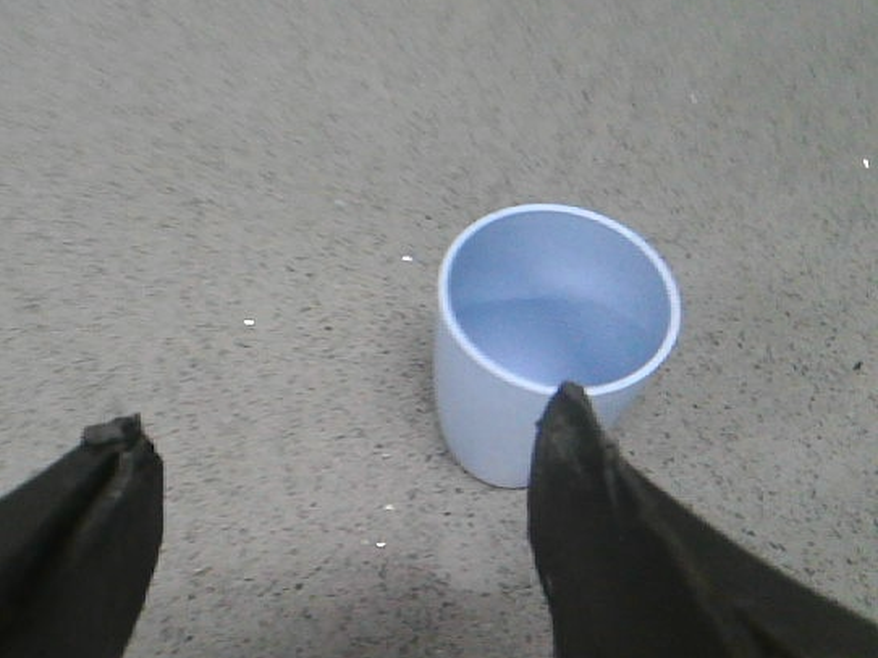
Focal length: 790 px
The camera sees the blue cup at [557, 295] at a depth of 31.0 centimetres.
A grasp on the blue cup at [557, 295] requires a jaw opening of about 9.2 centimetres.
